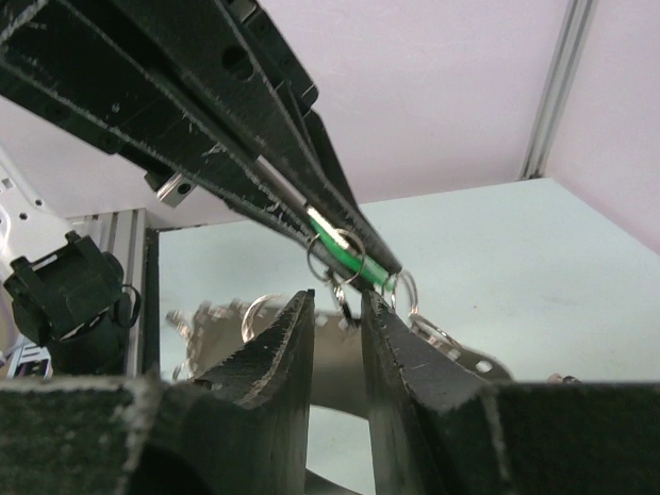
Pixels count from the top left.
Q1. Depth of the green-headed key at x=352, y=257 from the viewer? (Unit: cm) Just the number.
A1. 14.6

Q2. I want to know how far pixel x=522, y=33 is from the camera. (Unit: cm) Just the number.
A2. 74.1

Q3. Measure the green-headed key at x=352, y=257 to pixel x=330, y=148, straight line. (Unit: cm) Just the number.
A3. 5.4

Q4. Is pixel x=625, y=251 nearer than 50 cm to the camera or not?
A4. no

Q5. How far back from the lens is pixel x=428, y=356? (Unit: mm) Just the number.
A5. 90

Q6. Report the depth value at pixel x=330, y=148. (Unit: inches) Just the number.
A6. 7.1

